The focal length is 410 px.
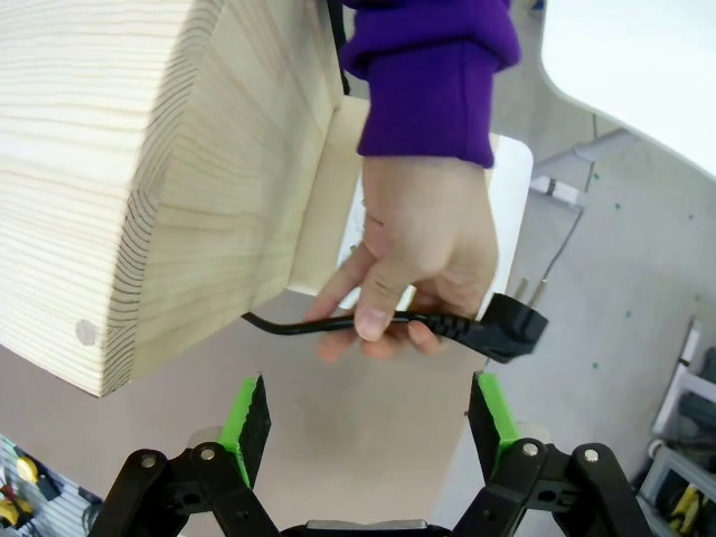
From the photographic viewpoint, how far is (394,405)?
17.63 inches

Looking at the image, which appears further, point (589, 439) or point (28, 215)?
point (589, 439)

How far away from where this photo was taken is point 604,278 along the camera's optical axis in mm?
1354

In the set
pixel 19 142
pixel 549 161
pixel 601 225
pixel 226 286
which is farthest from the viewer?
pixel 601 225

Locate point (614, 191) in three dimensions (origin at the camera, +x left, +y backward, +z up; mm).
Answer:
(-991, -1329, 331)

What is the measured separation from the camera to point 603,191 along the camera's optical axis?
1331 mm

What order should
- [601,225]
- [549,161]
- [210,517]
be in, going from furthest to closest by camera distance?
[601,225], [549,161], [210,517]

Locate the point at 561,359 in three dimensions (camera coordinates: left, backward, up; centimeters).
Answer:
(-76.2, -137.8, -31.0)

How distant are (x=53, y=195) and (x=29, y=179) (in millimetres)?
14

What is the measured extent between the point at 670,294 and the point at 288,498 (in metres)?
1.680

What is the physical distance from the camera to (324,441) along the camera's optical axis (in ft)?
1.488

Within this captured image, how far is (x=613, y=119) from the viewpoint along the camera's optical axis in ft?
1.434

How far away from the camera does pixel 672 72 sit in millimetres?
420

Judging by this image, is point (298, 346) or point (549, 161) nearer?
point (298, 346)

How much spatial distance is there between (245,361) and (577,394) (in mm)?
1410

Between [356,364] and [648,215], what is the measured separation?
4.958ft

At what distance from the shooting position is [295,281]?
0.387 meters

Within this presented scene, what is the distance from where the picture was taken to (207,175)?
0.466ft

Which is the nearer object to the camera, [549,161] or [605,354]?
[549,161]

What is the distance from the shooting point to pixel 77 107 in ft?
0.306

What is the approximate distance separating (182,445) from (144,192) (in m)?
0.460

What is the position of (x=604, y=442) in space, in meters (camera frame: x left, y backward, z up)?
(-1.043, -1.398, -0.700)

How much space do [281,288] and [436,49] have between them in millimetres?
249
